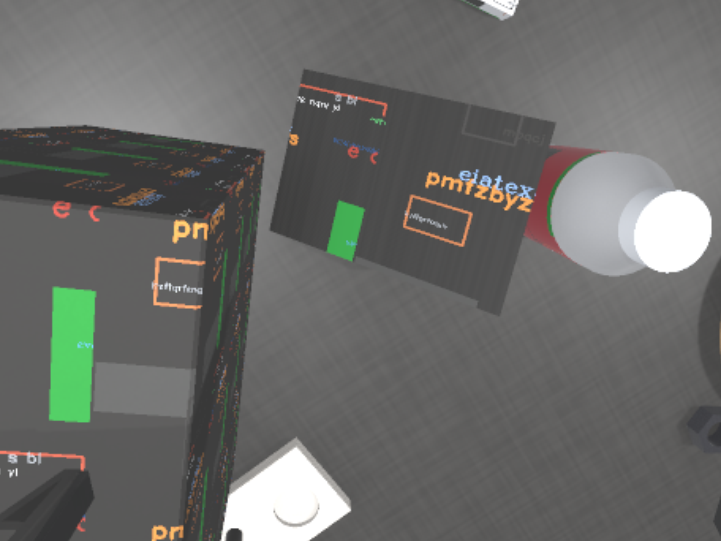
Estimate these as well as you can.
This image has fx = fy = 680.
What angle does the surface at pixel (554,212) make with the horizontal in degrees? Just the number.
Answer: 90
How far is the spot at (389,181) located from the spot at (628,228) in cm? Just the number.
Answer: 12
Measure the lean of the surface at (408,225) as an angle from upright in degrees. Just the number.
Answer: 49
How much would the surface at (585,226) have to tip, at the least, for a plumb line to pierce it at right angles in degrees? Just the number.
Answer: 64
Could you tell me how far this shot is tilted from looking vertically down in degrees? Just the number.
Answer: 14
